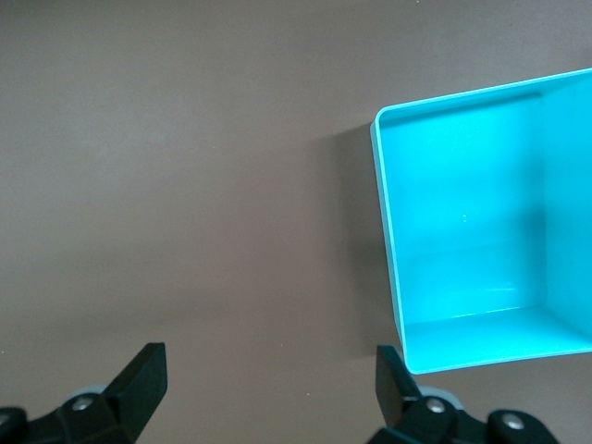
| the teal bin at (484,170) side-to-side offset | 26.4 centimeters to the right |
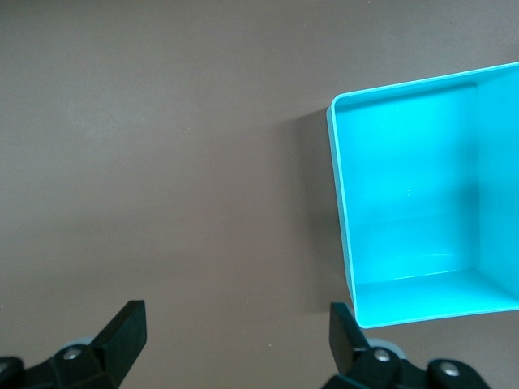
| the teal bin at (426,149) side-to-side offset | 26.6 centimeters to the right |
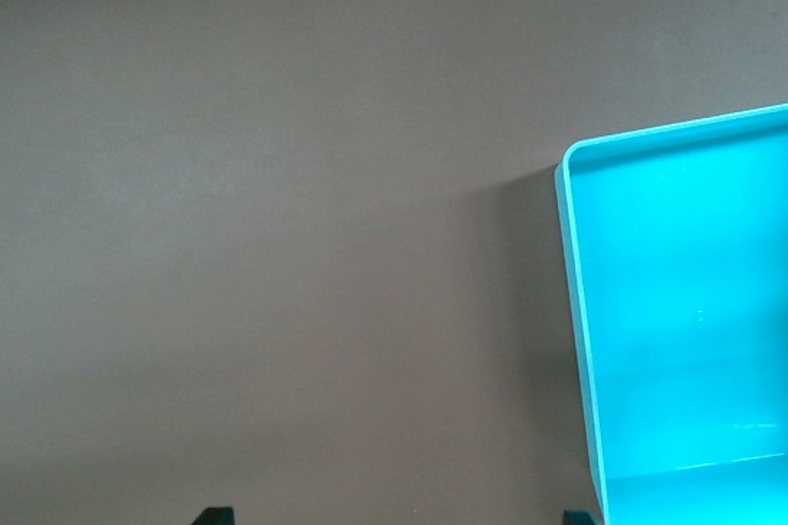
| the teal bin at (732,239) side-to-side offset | 26.7 centimeters to the right |
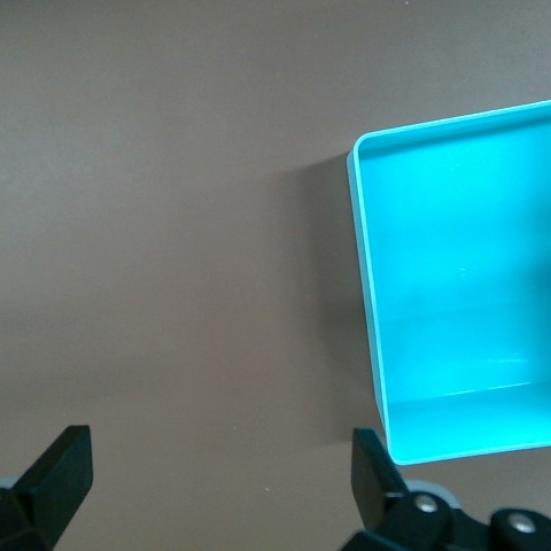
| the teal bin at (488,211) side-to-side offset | 26.7 centimeters to the right |
